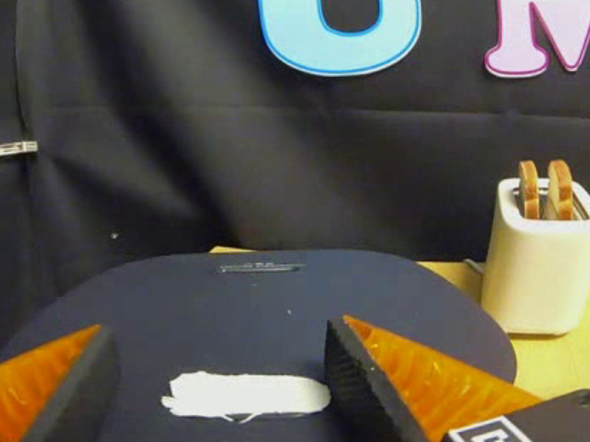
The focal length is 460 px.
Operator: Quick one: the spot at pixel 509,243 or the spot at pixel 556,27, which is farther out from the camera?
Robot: the spot at pixel 556,27
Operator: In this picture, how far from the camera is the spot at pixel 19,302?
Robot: 83.5 centimetres
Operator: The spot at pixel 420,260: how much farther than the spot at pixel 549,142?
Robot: 12.8 centimetres
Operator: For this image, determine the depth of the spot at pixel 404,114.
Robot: 74.1 centimetres
